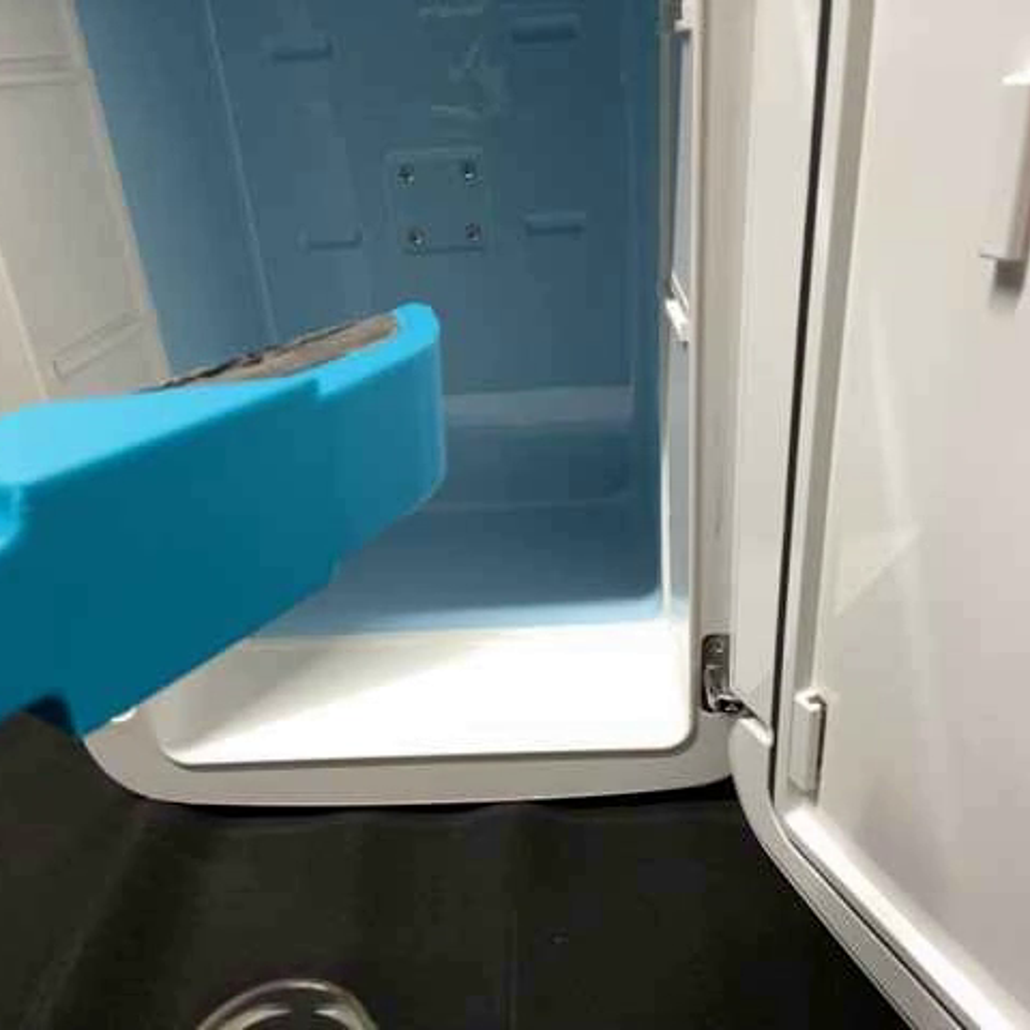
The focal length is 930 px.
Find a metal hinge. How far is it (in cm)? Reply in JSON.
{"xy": [717, 698], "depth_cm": 33.8}
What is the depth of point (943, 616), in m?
0.237
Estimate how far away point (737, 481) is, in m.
0.301
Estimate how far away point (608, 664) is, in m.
0.404
